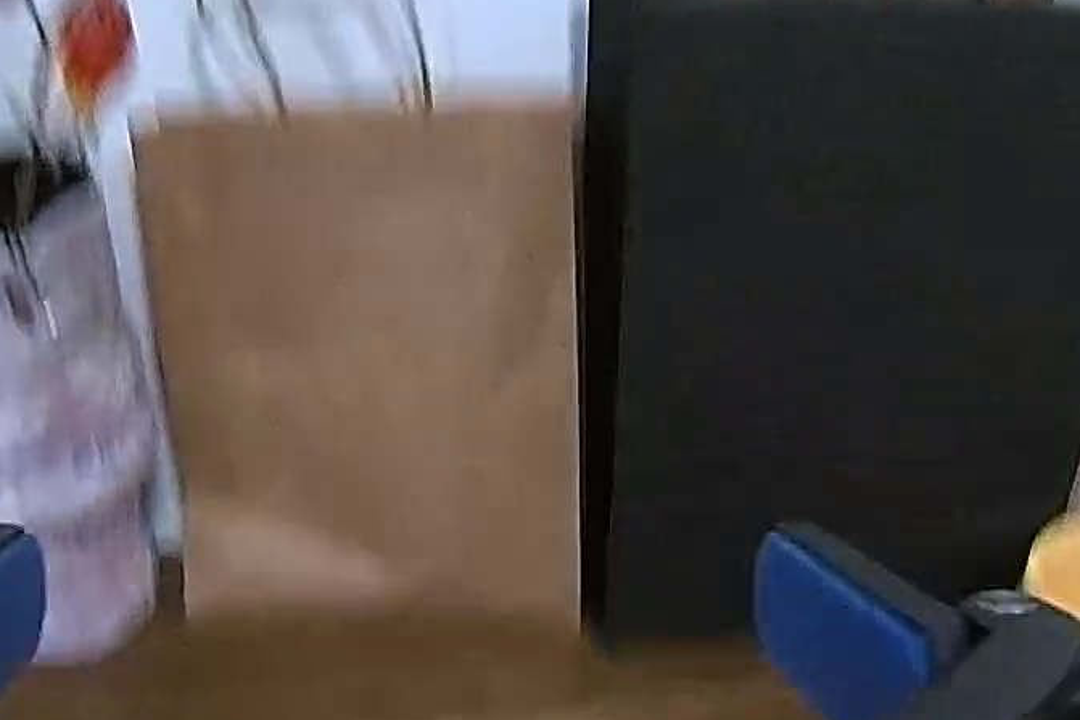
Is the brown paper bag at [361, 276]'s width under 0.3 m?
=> Yes.
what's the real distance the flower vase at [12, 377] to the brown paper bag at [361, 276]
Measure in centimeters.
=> Approximately 16.5 cm.
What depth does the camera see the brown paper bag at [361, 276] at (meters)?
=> Approximately 0.553 m.
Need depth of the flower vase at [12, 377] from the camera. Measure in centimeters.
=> Approximately 50.0 cm.
